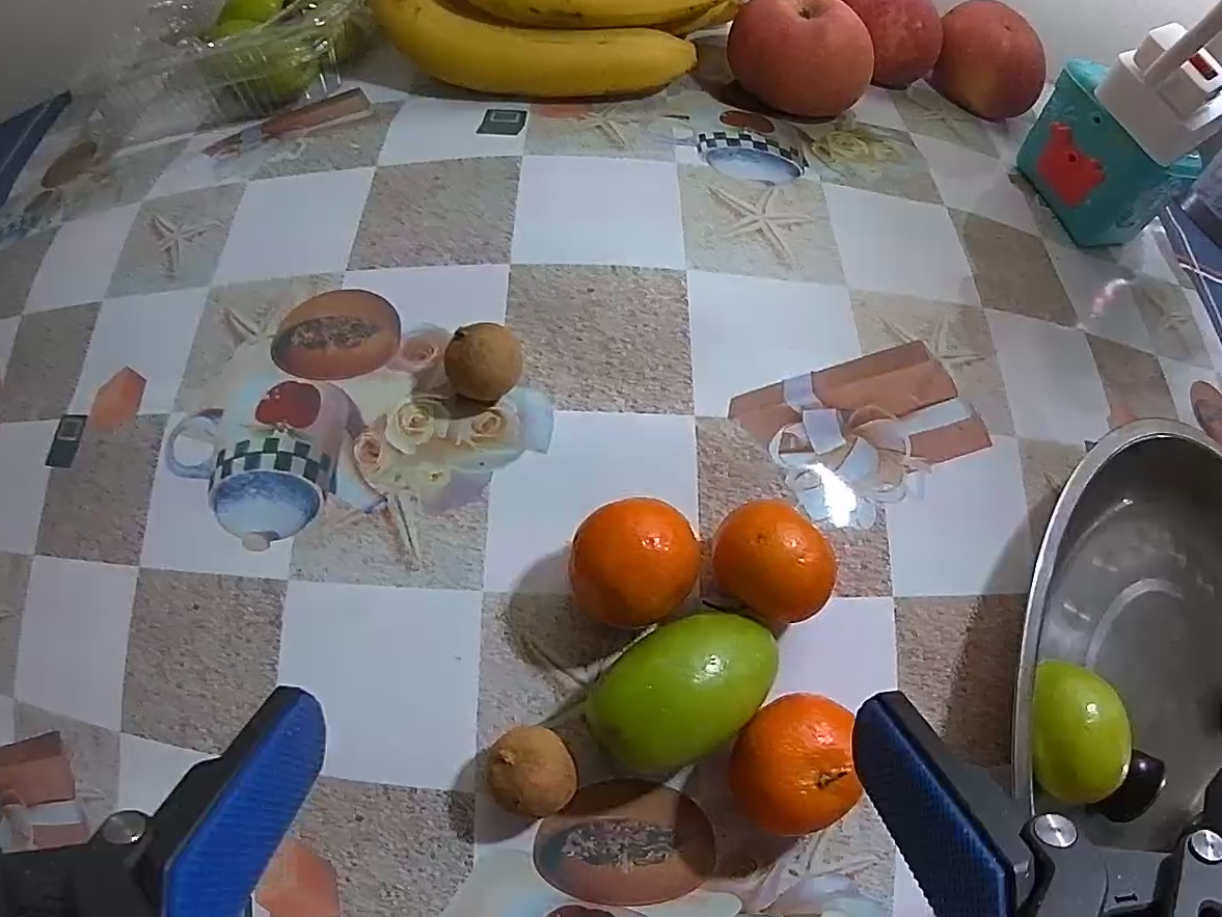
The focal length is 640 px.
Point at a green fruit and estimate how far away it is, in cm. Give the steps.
Pixel: (681, 689)
Edges: (611, 760), (758, 622)
Size in the image = √((758 - 611)² + (760 - 622)²) = 202 px
Physical size ≈ 5.3 cm
Depth = focal length × physical size / size in the image = 640 × 5.3 / 202 = 16.8 cm
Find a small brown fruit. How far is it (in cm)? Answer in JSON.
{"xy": [530, 771], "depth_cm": 15.5}
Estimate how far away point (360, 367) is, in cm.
21.8
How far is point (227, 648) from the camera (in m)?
0.186
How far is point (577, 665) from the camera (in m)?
0.187
